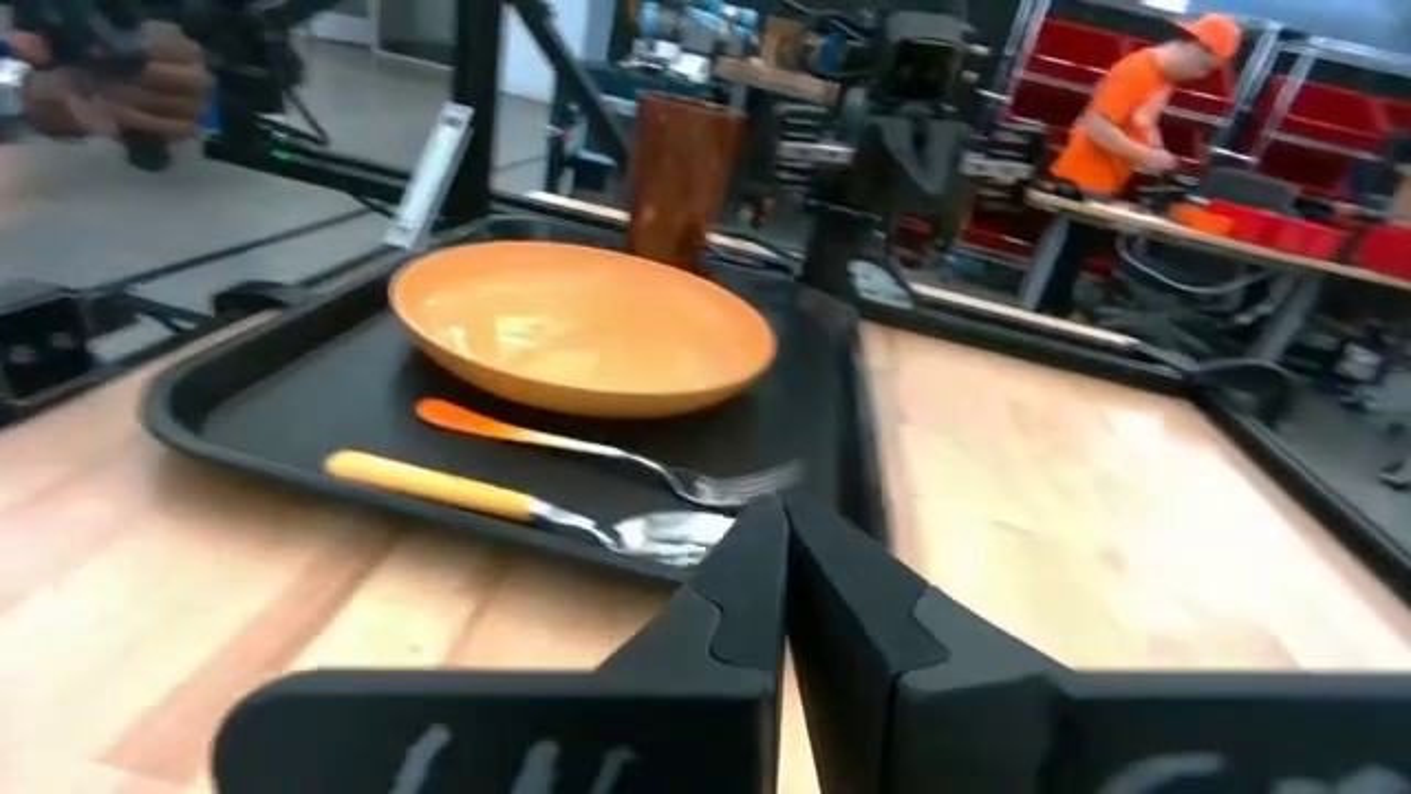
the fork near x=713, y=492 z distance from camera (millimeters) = 374
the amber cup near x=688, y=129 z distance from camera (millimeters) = 545
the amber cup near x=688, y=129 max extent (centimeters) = 12.7
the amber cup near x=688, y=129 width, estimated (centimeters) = 7.7
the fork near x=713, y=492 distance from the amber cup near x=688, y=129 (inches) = 12.0
